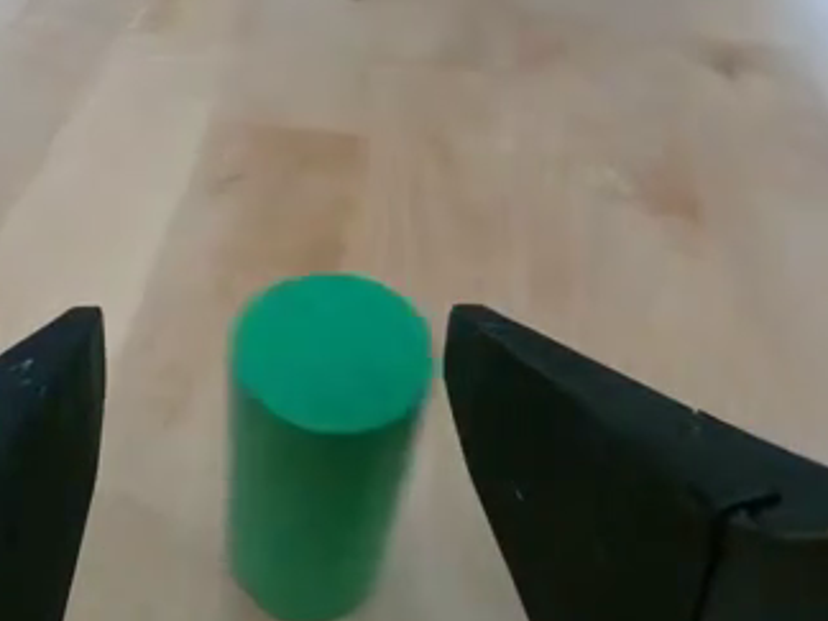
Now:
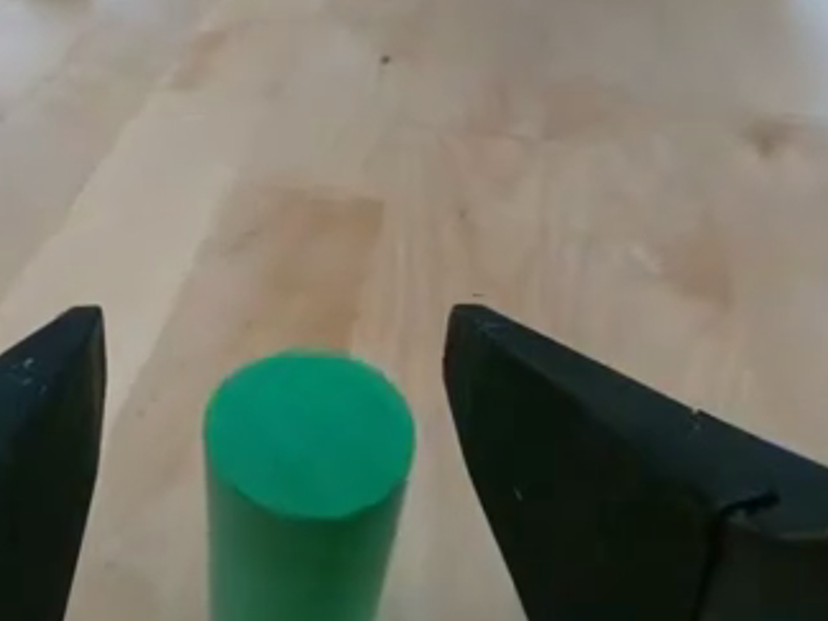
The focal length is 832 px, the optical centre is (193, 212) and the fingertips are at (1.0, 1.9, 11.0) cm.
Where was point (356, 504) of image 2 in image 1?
[380, 418]
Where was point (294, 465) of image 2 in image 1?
[318, 382]
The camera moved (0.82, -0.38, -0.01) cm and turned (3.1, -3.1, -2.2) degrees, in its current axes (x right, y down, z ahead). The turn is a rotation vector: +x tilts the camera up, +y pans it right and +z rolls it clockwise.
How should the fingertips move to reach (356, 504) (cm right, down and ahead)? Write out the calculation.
Match in image 1: (380, 418)
Lens distortion: small
Corrected for the turn = (380, 418) rotated by (-3.1, 3.1, 2.2) degrees = (422, 478)
Disparity in x = 422 - 356 = 66 px
Pixels from centre = 422 - 193 = 229 px
Depth = (focal length * move right - pixels from centre * move ahead) / disparity = (832 * 0.82 - 229 * (-0.01)) / 66 = (682.24 - (-2.29)) / 66 = 684.53 / 66 = 10.4 cm
Right of the camera = (x - centre x) * depth / focal length = (356 - 193) * 10.4 / 832 = 2.0 cm
Down from the camera = (y - centre y) * depth / focal length = (504 - 212) * 10.4 / 832 = 3.7 cm
Offset = (right, down, depth) - fingertips = (2.0, 3.7, 10.4) - (1.0, 1.9, 11.0) = (1.0, 1.8, -0.6) cm
Between the fingers? maybe
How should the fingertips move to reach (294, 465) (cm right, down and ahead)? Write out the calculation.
Match in image 1: (318, 382)
Lens distortion: small
Corrected for the turn = (318, 382) rotated by (-3.1, 3.1, 2.2) degrees = (359, 437)
Disparity in x = 359 - 294 = 65 px
Pixels from centre = 359 - 193 = 166 px
Depth = (focal length * move right - pixels from centre * move ahead) / disparity = (832 * 0.82 - 166 * (-0.01)) / 65 = (682.24 - (-1.66)) / 65 = 683.9 / 65 = 10.5 cm
Right of the camera = (x - centre x) * depth / focal length = (294 - 193) * 10.5 / 832 = 1.3 cm
Down from the camera = (y - centre y) * depth / focal length = (465 - 212) * 10.5 / 832 = 3.2 cm
Offset = (right, down, depth) - fingertips = (1.3, 3.2, 10.5) - (1.0, 1.9, 11.0) = (0.3, 1.3, -0.5) cm
Between the fingers? maybe
